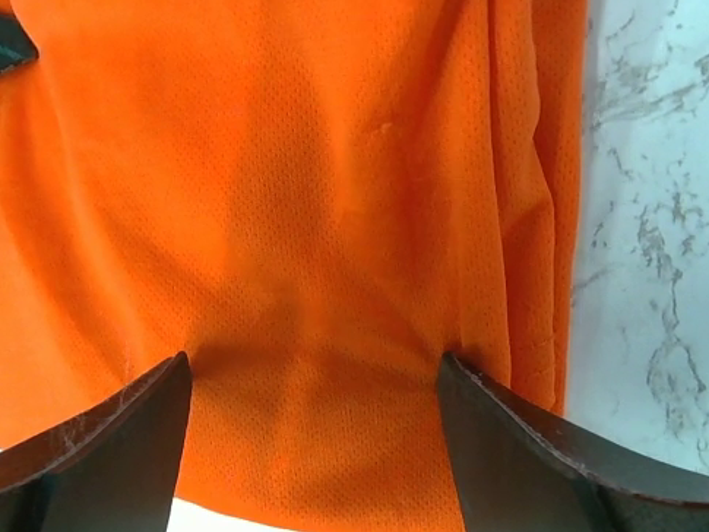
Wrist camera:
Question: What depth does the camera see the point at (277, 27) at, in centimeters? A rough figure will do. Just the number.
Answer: 14

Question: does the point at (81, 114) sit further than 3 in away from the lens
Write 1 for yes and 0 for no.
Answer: 1

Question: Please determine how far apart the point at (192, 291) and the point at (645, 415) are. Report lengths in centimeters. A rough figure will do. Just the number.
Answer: 12

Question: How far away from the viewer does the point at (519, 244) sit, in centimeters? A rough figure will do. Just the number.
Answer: 13

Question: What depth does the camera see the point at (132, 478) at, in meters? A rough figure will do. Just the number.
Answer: 0.10

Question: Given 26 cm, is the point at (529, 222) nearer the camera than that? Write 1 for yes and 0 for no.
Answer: 1

